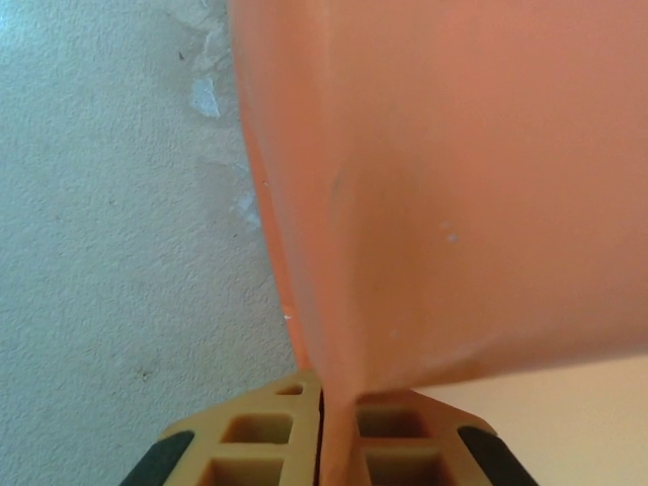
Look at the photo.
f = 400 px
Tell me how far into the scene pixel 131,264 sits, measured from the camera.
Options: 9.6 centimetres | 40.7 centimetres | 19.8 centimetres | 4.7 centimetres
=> 9.6 centimetres
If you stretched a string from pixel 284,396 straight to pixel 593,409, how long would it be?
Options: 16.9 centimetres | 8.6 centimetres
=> 8.6 centimetres
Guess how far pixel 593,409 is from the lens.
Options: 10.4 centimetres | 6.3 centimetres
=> 10.4 centimetres
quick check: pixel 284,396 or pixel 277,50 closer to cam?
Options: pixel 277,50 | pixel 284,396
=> pixel 284,396
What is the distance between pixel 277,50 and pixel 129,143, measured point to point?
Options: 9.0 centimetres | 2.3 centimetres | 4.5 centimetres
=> 4.5 centimetres
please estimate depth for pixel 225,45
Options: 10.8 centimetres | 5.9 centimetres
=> 10.8 centimetres
